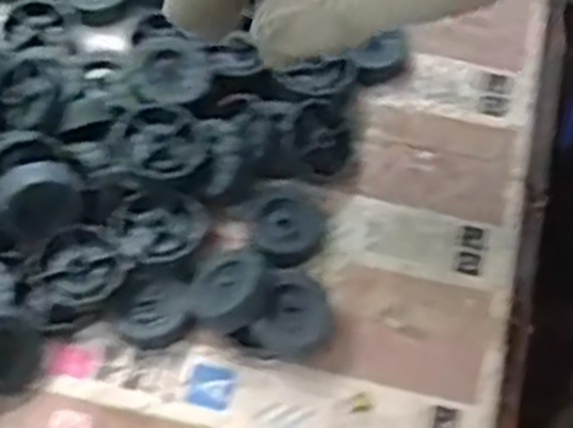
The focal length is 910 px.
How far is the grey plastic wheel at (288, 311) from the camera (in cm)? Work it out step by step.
Endpoints: (290, 269), (290, 362)
True size ≈ 4.2 cm
Size in pixels = 362 - 269 = 93 px
Depth = focal length · true size / size in pixels = 910 · 4.2 / 93 = 41.1 cm
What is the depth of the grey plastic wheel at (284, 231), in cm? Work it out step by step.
Endpoints: (288, 187), (288, 266)
True size ≈ 3.7 cm
Size in pixels = 266 - 187 = 79 px
Depth = focal length · true size / size in pixels = 910 · 3.7 / 79 = 42.6 cm
